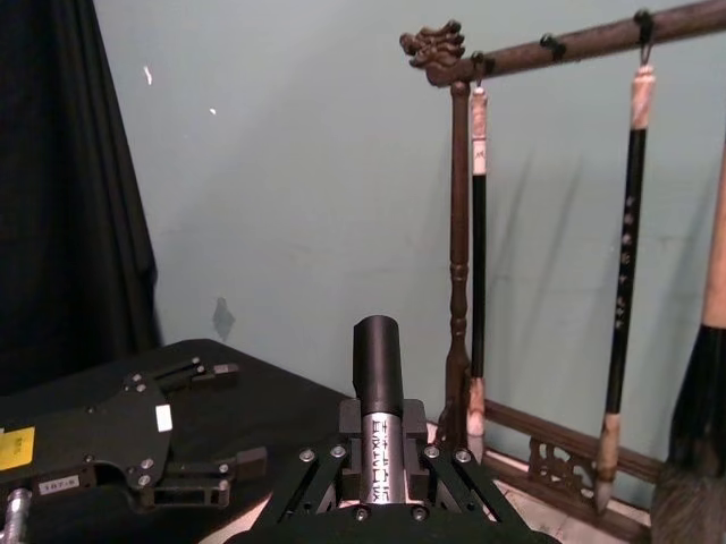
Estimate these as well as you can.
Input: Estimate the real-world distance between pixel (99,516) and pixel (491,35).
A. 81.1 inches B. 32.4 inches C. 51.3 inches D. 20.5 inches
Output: D
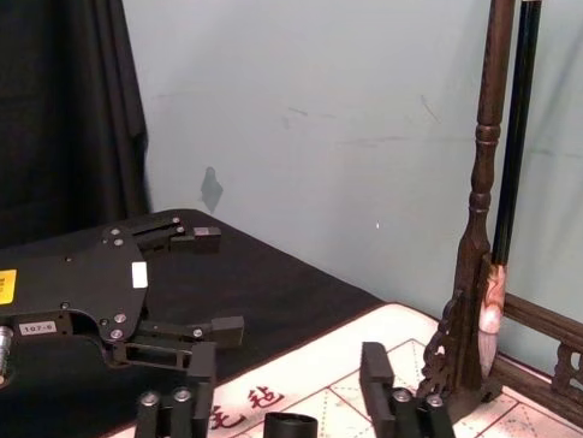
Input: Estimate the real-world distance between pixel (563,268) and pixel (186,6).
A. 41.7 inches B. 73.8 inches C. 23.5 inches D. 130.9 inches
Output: C
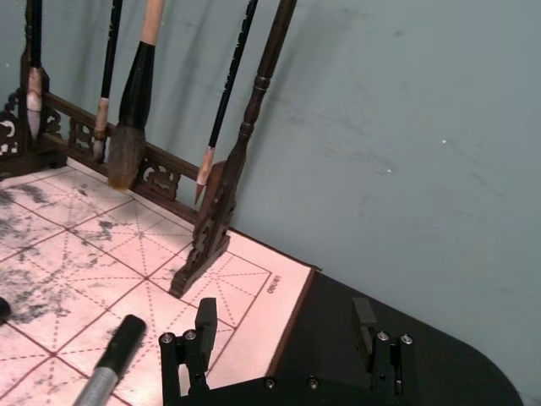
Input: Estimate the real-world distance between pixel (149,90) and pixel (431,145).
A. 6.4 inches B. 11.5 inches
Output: B
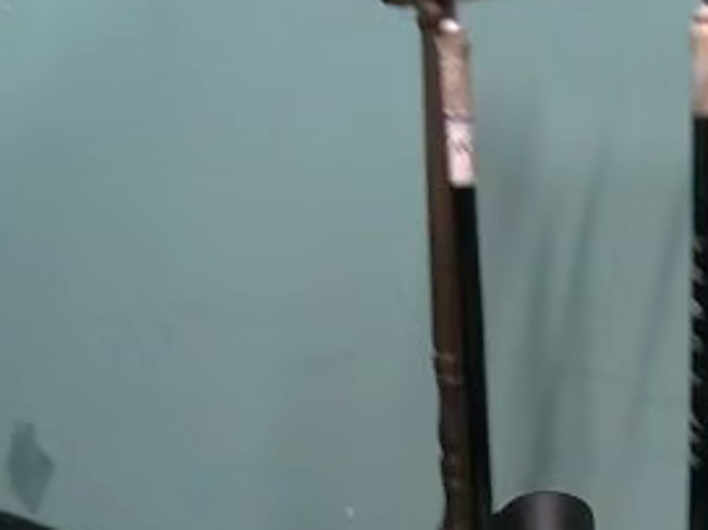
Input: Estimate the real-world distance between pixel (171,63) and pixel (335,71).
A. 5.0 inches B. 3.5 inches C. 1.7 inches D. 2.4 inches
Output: A
